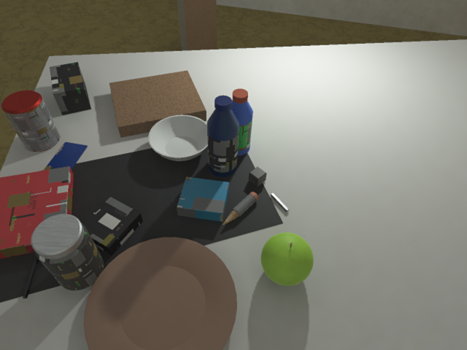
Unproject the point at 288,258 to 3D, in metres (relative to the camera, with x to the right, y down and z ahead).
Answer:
(0.081, 0.123, 0.504)

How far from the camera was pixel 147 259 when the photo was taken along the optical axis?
564 millimetres

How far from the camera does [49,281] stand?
54.6 centimetres

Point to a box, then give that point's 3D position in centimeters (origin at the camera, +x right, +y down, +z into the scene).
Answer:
(203,199), at (-5.5, 4.5, 62.7)

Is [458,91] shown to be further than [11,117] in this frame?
Yes

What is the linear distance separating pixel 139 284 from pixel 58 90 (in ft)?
1.647

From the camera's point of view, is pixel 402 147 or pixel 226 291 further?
pixel 402 147

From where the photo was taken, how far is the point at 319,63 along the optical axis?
99.9cm

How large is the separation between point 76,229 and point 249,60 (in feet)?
2.344

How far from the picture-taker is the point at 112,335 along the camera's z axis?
1.597 feet

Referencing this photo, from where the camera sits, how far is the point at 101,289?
20.66 inches

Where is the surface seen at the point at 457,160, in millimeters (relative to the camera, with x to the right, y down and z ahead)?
(491, -33, 753)

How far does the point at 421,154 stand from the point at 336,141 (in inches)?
7.30

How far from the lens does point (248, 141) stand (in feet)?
2.379

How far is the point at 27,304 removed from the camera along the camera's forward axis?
52.1 centimetres

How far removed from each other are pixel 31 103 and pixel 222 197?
0.414 meters

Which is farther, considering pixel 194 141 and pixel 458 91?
pixel 458 91

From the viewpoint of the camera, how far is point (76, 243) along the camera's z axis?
0.466m
